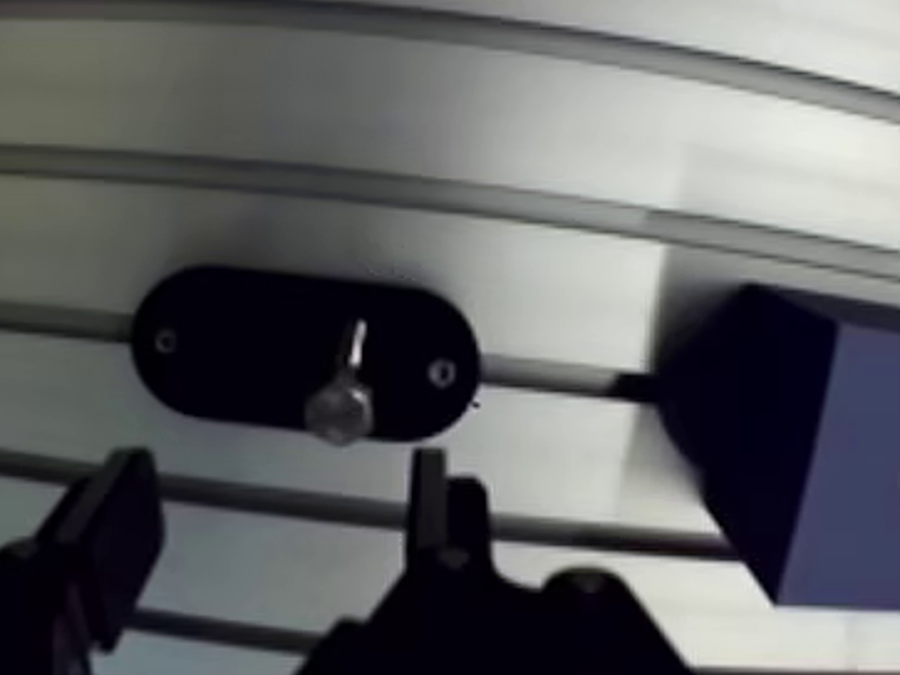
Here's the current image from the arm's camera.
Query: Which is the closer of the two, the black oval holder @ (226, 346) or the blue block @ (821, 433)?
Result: the blue block
